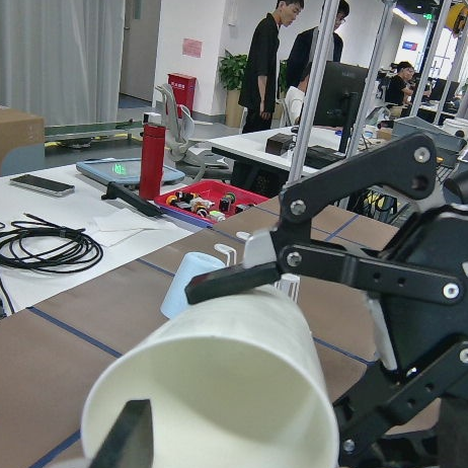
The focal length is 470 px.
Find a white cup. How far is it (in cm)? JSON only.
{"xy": [231, 379], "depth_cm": 18.0}
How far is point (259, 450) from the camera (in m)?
0.17
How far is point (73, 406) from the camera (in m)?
0.55
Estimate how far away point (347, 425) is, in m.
0.20
